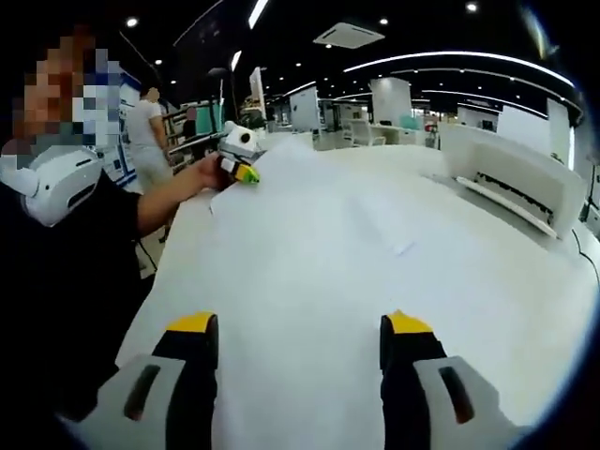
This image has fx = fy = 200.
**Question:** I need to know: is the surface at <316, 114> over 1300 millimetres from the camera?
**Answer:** yep

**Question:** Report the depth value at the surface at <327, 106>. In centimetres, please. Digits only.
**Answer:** 504.3

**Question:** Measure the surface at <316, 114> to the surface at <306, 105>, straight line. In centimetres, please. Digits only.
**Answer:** 28.8

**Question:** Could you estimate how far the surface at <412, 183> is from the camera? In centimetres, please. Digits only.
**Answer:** 37.4

